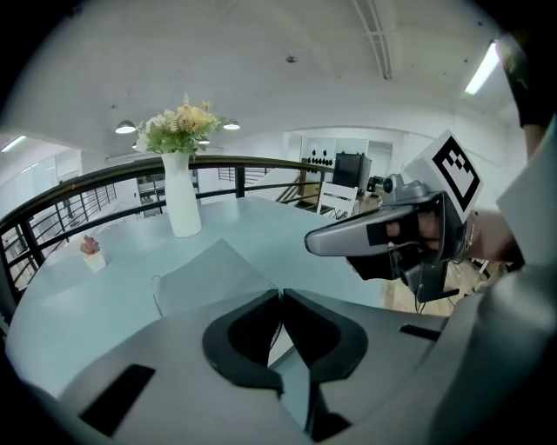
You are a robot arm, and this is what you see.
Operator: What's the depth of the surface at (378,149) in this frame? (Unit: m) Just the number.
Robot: 3.95
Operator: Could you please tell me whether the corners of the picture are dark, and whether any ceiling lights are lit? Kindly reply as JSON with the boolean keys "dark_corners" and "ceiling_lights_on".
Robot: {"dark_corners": true, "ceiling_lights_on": true}
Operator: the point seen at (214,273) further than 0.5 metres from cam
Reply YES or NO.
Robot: NO
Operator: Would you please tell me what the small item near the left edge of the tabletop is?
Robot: A small potted plant
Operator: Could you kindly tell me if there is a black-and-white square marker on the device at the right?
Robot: Yes, there is.
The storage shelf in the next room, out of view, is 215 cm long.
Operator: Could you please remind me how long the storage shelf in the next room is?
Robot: 215 cm
